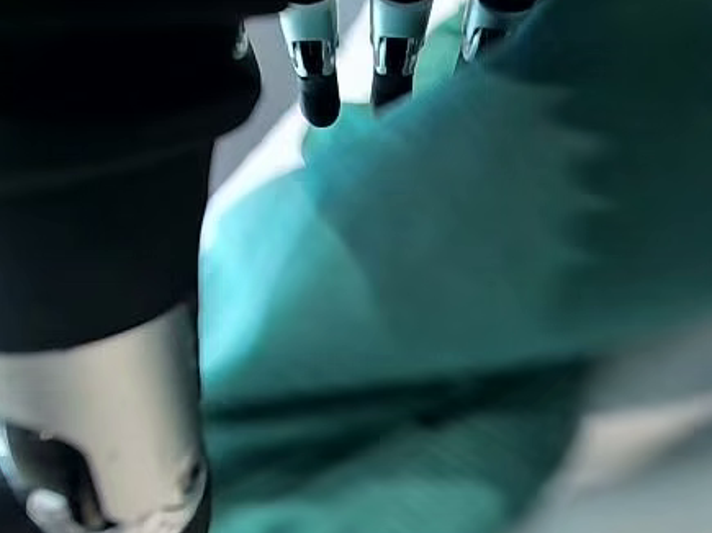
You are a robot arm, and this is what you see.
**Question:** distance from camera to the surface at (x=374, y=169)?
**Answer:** ~10.3 cm

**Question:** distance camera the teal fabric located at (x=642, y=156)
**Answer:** ~9.7 cm

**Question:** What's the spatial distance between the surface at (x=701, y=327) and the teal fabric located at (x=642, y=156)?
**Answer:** ~6.3 cm

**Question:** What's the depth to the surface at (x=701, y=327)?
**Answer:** ~13.2 cm

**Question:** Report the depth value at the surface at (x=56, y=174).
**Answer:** ~5.0 cm

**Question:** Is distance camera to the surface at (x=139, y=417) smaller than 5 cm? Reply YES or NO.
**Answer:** NO

